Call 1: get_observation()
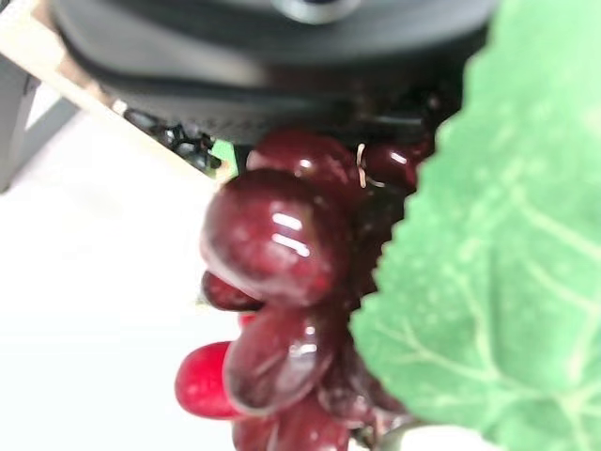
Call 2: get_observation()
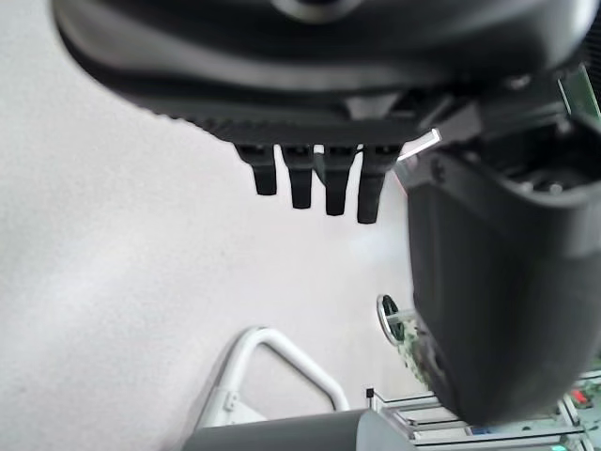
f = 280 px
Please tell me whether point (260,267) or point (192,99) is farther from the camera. Point (260,267)
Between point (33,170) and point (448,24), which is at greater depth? Point (33,170)
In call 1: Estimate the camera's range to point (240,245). About 2.3 in
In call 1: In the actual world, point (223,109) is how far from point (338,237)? About 1.5 in
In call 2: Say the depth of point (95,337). About 19.1 in
